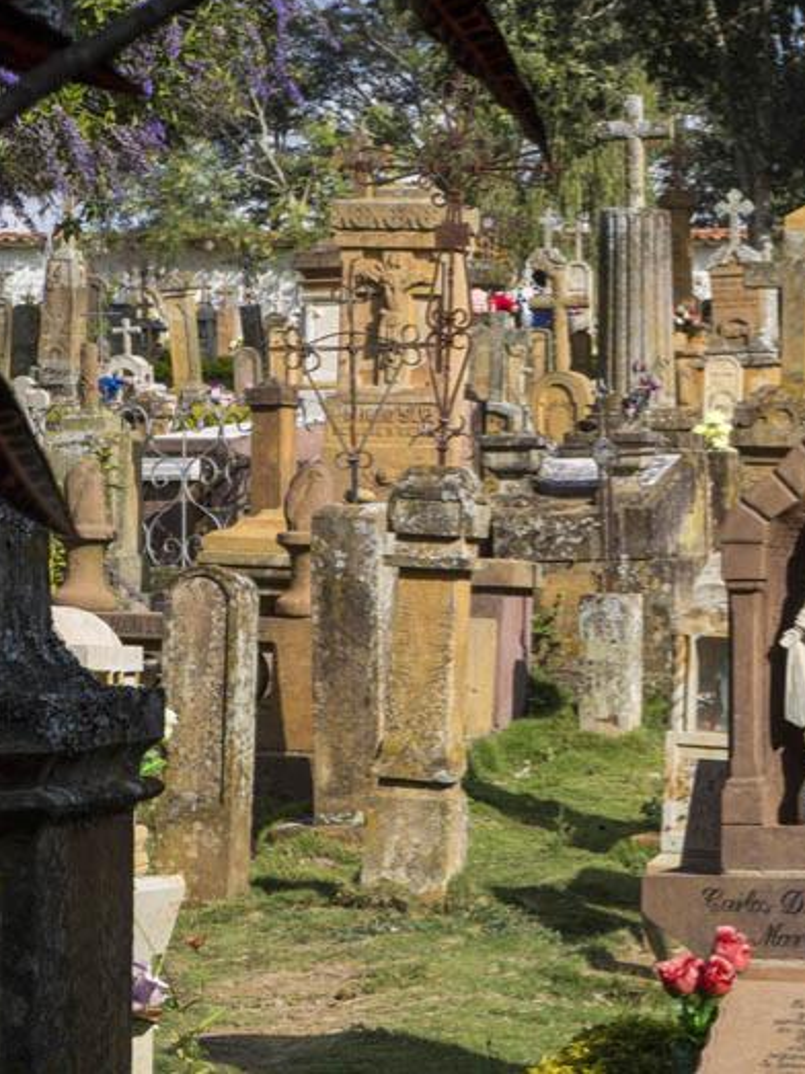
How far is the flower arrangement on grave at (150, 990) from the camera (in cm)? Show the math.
Endpoints: (146, 961), (146, 1027)
Actual size ≈ 17.2 cm
Size in pixels = 1027 - 961 = 66 px
Focal length ≈ 2370 px
Depth = focal length * actual size / size in pixels = 2370 * 17.2 / 66 = 617.6 cm
